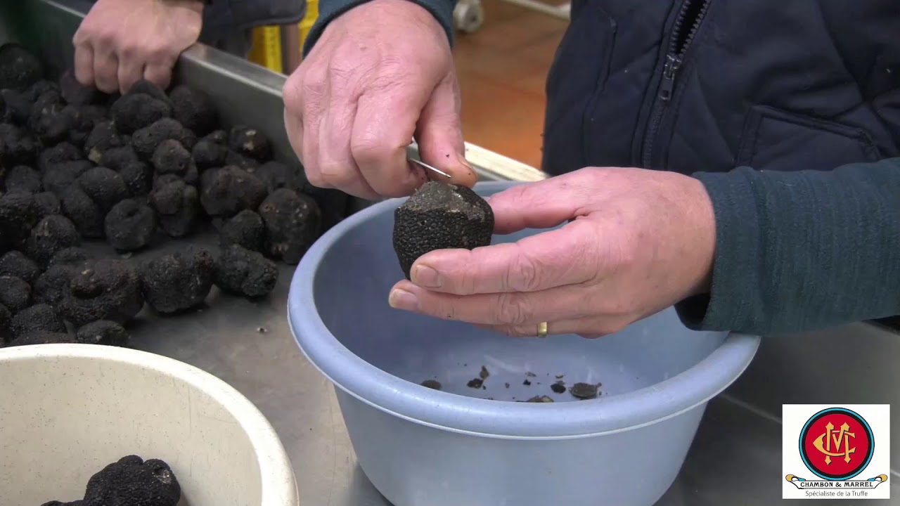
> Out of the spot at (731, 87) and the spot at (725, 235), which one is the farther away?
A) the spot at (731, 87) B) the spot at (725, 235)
A
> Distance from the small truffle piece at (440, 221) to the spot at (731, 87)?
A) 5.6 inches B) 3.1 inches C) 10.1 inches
C
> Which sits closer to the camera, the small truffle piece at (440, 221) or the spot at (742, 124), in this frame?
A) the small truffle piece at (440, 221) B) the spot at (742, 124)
A
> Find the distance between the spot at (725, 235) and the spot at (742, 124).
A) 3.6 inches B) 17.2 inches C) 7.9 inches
C
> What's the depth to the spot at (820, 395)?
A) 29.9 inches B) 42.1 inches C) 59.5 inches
A
